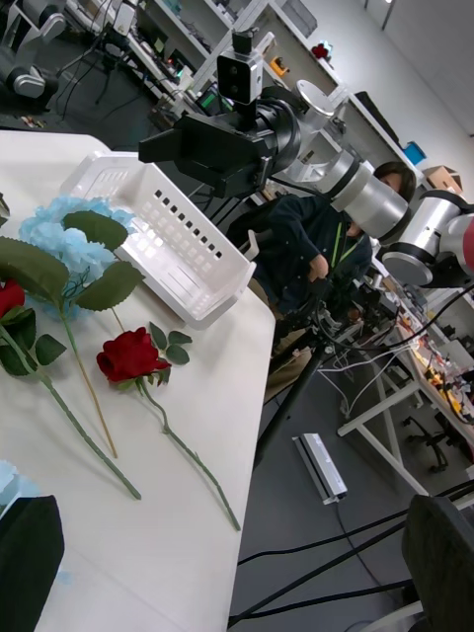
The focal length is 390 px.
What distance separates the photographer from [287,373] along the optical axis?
1.39 m

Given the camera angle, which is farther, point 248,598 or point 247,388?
point 248,598

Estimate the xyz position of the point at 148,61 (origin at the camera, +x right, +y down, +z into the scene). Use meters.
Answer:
(-0.633, -1.870, 2.812)

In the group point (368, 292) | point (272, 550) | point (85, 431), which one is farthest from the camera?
point (272, 550)

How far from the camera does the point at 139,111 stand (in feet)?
14.73

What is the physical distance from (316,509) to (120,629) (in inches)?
75.82

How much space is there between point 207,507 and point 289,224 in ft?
4.26

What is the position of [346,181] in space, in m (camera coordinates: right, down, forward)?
(0.159, -0.194, 0.553)

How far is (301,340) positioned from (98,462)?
95.6cm

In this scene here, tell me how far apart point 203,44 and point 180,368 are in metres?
5.86

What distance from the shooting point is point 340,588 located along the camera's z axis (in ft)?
5.91

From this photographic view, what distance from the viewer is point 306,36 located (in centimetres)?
481.6

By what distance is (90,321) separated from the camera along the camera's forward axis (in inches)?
22.45

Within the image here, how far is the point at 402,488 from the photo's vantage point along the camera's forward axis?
301.7 centimetres

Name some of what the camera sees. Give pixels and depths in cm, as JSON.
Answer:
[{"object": "blue hydrangea", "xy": [60, 237], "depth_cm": 44.6}, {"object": "red rose", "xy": [125, 354], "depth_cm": 51.4}]

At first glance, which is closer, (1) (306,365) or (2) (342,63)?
(1) (306,365)

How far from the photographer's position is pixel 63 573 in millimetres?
336

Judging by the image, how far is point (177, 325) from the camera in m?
0.73
